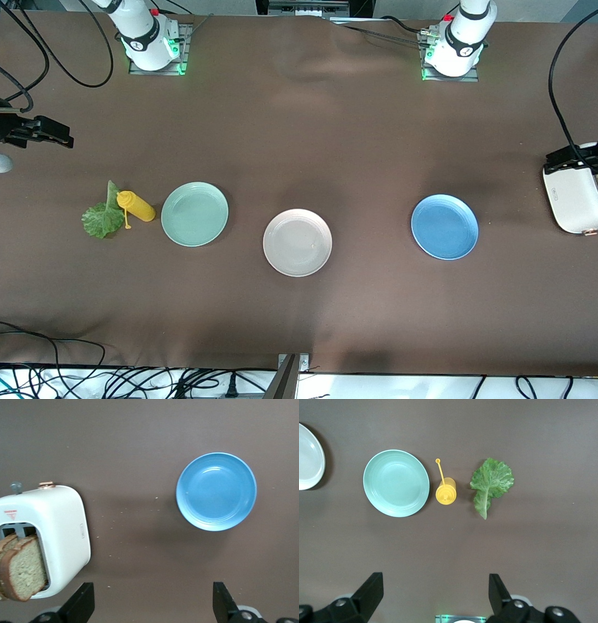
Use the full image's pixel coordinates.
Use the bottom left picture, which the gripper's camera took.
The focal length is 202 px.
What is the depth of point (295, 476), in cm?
51.2
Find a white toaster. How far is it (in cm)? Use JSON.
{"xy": [61, 534], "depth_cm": 41.9}
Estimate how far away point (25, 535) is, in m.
0.398
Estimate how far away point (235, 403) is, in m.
0.477
